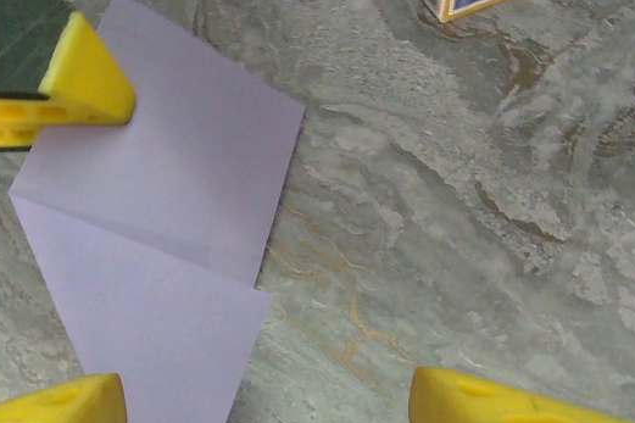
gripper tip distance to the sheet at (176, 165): 5 inches
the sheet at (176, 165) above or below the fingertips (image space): above
